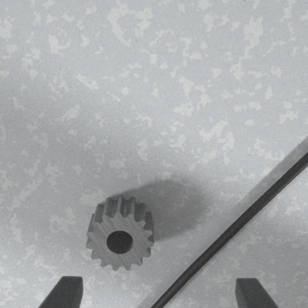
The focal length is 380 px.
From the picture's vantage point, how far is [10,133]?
19.0cm

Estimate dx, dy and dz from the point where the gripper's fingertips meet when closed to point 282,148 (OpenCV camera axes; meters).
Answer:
(0.064, -0.043, 0.079)

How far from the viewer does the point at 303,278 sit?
0.221 metres

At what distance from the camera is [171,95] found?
18.5cm

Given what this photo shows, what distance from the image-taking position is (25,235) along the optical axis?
20.9cm

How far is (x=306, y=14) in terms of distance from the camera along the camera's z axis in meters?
0.175

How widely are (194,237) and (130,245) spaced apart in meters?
0.039

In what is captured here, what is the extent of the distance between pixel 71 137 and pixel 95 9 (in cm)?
6.2

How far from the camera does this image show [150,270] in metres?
0.218

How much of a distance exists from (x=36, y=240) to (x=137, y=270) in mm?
59

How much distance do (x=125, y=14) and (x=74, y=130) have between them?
0.061 metres

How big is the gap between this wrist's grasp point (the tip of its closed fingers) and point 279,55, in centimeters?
12.2

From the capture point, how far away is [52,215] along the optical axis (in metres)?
0.205

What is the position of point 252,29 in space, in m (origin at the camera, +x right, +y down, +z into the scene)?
(0.046, -0.058, 0.176)

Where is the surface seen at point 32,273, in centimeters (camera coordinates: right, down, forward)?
(-7.0, 6.8, 21.7)

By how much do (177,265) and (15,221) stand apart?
93 millimetres

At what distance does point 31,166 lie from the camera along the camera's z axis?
0.196 m

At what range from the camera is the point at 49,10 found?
0.172 m

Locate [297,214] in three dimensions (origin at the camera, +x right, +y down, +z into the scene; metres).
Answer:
(0.078, 0.033, 0.208)

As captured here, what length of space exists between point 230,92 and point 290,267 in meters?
0.109
